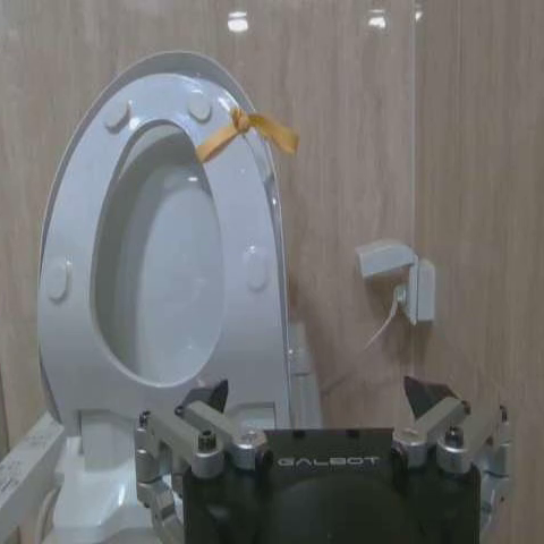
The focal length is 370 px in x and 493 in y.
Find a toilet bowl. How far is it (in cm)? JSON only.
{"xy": [162, 300], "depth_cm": 61.6}
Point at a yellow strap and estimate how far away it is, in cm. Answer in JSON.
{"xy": [271, 129], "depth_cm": 55.4}
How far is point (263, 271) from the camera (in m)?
0.52
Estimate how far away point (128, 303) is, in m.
0.60
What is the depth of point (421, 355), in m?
0.85
